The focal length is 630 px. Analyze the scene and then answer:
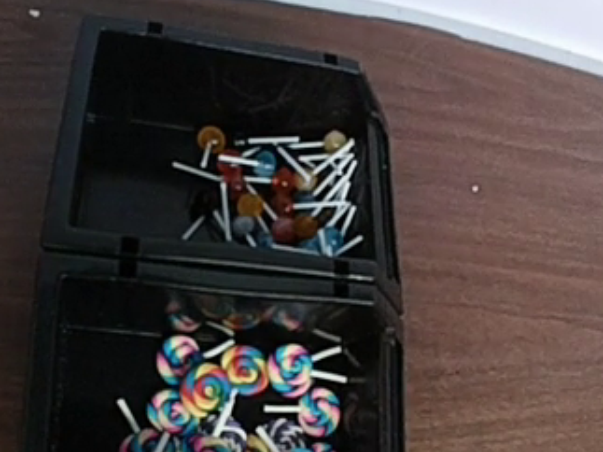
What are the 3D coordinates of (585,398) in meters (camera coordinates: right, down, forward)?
(0.195, 0.113, 0.388)

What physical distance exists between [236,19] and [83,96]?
17.9 centimetres

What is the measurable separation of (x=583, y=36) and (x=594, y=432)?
33.9cm

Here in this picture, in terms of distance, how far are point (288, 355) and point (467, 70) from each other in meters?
0.276

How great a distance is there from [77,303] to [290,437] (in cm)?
12.6

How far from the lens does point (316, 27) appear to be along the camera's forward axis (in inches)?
16.85

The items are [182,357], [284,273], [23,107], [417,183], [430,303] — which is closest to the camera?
[284,273]

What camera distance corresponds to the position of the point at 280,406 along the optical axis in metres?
0.307

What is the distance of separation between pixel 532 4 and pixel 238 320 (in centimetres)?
37.2

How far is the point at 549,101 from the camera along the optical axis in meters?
0.487

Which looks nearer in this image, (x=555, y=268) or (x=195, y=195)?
(x=195, y=195)

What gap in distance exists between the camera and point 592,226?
450mm

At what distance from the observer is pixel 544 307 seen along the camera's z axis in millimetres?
403

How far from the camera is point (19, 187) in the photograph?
1.024 ft

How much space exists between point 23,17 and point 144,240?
0.209 m

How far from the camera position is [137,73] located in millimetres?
302

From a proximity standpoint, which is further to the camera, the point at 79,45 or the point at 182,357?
the point at 182,357

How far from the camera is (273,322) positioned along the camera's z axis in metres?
0.288

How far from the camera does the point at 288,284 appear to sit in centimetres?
25.6

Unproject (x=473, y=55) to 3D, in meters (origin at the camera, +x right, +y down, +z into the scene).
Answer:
(0.137, -0.135, 0.475)

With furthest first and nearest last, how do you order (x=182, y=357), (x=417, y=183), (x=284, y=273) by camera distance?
(x=417, y=183) > (x=182, y=357) > (x=284, y=273)

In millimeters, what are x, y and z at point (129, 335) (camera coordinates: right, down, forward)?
(-84, 54, 297)

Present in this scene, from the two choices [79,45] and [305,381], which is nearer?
[79,45]
